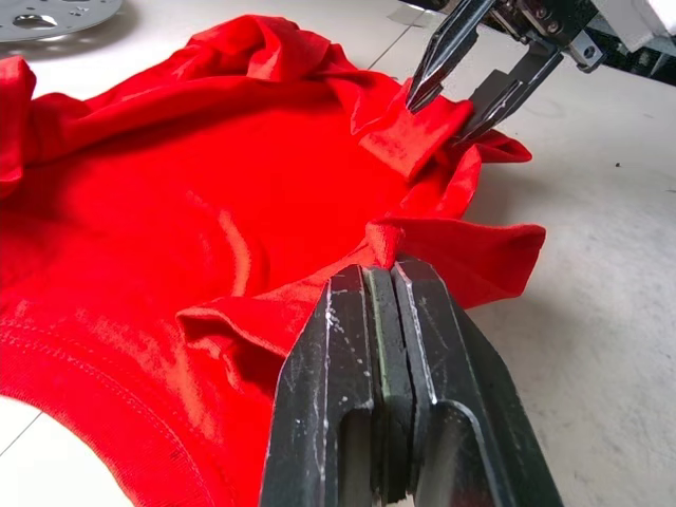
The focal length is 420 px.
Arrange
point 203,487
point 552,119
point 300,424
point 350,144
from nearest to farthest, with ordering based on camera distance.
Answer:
point 300,424 → point 203,487 → point 350,144 → point 552,119

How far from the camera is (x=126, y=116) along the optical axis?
0.241 m

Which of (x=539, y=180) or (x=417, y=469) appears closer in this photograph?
(x=417, y=469)

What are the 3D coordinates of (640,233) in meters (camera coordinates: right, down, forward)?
(0.214, -0.011, 0.289)

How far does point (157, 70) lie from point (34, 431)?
0.848 feet

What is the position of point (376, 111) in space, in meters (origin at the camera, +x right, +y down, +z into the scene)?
(0.028, -0.099, 0.298)

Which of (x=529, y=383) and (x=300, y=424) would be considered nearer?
(x=300, y=424)

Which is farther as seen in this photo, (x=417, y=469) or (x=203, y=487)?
(x=203, y=487)

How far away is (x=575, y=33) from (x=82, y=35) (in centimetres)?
38.6

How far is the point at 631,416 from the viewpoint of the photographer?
18.6 cm

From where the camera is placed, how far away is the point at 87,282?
176 millimetres

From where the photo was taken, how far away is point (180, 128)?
259 mm

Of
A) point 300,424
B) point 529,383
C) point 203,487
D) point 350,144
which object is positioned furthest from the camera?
point 350,144

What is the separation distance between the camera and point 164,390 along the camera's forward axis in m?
0.147

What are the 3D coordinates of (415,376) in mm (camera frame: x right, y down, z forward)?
(11, 19, 61)

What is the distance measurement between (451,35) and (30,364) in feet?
0.737

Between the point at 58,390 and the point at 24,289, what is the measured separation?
0.050 metres

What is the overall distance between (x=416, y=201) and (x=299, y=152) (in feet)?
0.280

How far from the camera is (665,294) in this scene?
247 millimetres

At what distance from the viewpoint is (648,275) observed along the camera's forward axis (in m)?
0.258

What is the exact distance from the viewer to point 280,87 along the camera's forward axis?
302 mm

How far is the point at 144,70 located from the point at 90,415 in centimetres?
26.0

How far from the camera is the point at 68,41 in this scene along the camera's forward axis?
13.69 inches
